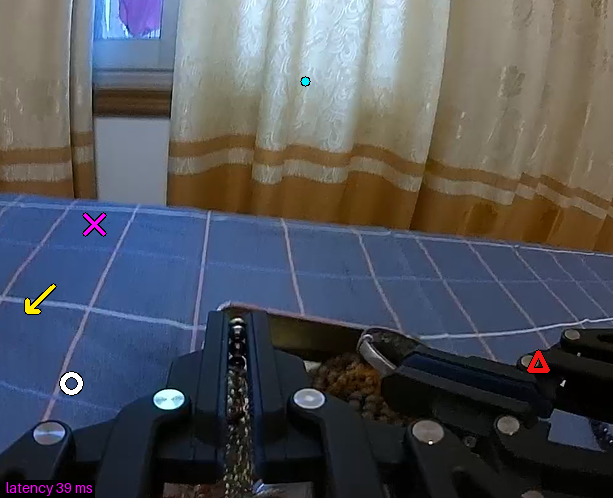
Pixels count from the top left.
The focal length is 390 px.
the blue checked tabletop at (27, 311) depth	25.5cm
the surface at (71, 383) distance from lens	21.4cm
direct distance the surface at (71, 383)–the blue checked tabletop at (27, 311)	9.1cm
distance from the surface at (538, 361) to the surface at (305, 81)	68.3cm
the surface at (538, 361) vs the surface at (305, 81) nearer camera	the surface at (538, 361)
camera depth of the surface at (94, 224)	39.1cm
